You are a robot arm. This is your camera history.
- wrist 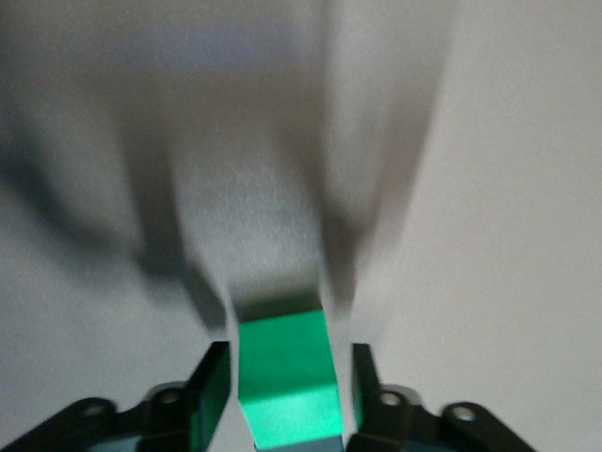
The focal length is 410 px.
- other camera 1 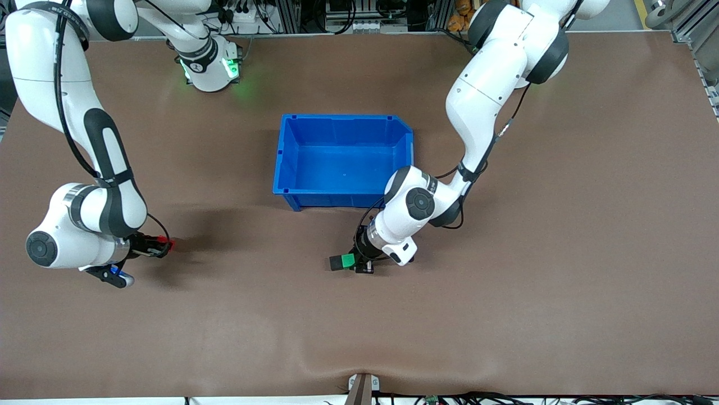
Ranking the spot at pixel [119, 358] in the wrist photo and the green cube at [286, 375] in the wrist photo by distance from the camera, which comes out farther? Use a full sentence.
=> Between the spot at pixel [119, 358] in the wrist photo and the green cube at [286, 375] in the wrist photo, the greater distance from the camera belongs to the spot at pixel [119, 358] in the wrist photo.
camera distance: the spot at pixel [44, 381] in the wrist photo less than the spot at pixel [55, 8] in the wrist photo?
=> No
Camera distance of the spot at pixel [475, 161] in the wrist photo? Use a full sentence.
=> The spot at pixel [475, 161] in the wrist photo sits 124 millimeters from the camera.
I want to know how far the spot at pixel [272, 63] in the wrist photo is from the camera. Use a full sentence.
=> The image puts the spot at pixel [272, 63] in the wrist photo at a depth of 101 millimeters.
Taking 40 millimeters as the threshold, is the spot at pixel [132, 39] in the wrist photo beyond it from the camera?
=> Yes
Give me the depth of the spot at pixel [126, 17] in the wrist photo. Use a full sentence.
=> The camera's distance to the spot at pixel [126, 17] in the wrist photo comes out to 93 millimeters.
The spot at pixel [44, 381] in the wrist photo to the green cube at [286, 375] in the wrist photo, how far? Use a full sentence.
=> As the crow flies, the spot at pixel [44, 381] in the wrist photo to the green cube at [286, 375] in the wrist photo is 108 millimeters.
